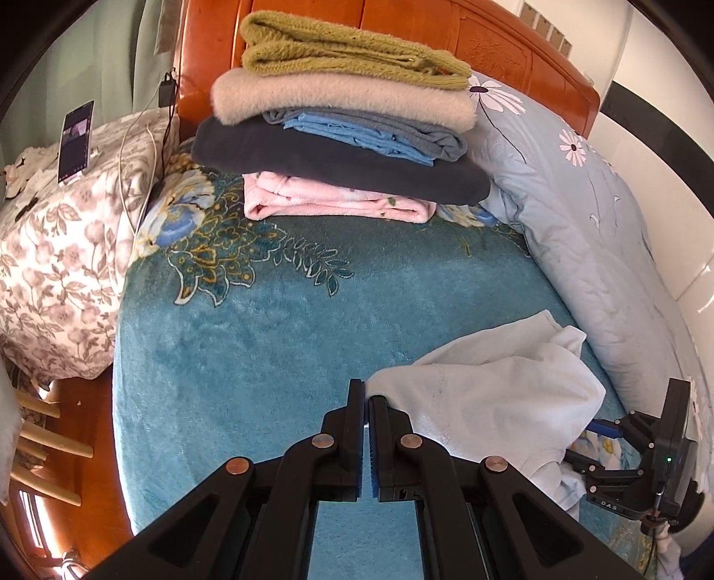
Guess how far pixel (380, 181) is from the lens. Close to 0.338 metres.
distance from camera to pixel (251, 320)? Roughly 0.254 metres from the viewpoint.
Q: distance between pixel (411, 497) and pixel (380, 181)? Somewhere around 0.357 metres.
